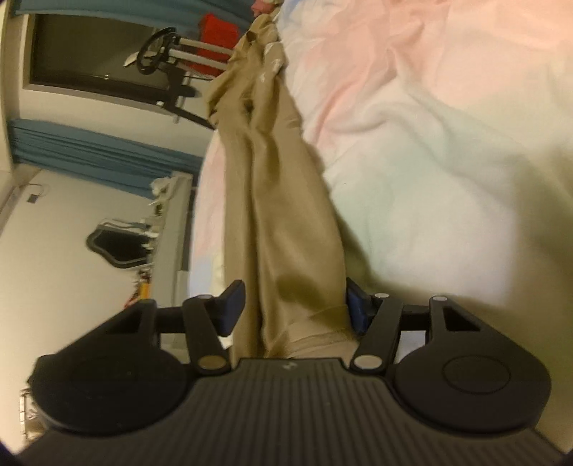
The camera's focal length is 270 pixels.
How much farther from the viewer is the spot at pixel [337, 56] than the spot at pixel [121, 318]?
0.150 m.
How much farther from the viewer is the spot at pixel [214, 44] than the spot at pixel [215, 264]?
0.551 m.
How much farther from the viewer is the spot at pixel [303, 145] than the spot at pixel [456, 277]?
0.127 m.
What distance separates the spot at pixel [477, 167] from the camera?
0.099 m.
